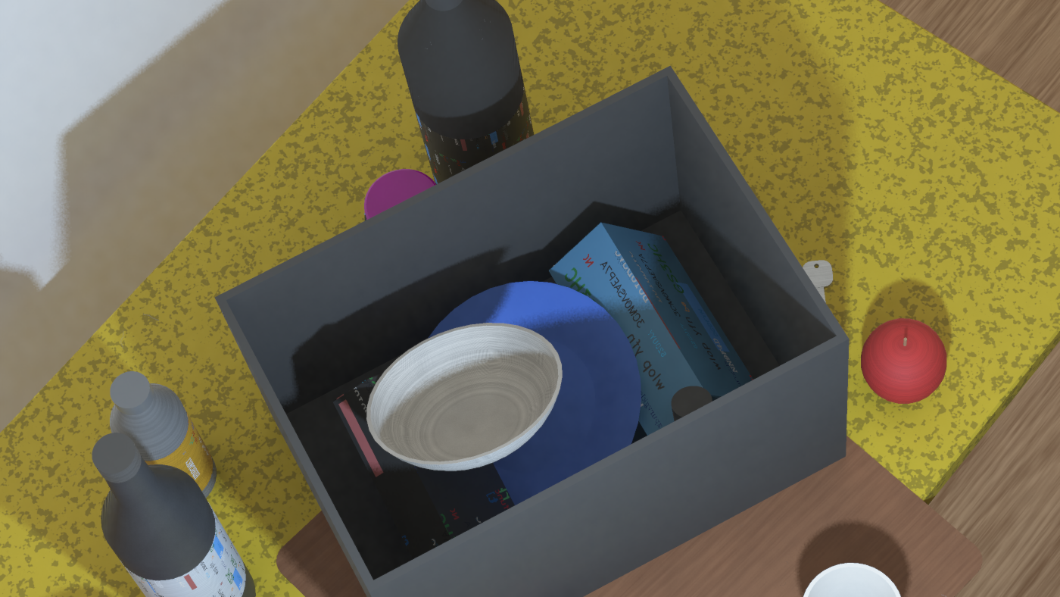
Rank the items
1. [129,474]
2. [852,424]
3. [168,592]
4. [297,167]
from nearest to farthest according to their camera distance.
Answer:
[129,474], [168,592], [852,424], [297,167]

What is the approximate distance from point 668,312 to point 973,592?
3.402ft

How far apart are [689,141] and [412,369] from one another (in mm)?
275

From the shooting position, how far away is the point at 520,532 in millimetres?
1809

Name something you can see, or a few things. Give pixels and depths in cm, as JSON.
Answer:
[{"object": "key", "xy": [819, 275], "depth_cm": 207.4}]

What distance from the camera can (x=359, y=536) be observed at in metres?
2.02

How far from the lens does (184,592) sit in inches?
74.27

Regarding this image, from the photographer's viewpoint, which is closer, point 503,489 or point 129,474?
point 129,474

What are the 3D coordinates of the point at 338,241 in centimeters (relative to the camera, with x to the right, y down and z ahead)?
(-14.1, -4.2, 188.4)

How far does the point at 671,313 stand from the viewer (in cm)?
197.4

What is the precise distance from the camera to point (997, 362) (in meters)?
2.03

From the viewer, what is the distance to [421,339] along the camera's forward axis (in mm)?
2076

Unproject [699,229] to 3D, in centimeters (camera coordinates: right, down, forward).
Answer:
(13.7, -5.6, 207.9)

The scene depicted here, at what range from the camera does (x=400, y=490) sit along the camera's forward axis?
6.208 feet

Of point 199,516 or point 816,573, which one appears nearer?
point 199,516

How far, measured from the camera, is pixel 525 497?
77.37 inches

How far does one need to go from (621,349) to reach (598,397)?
0.04 m

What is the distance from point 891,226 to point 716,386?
245 mm
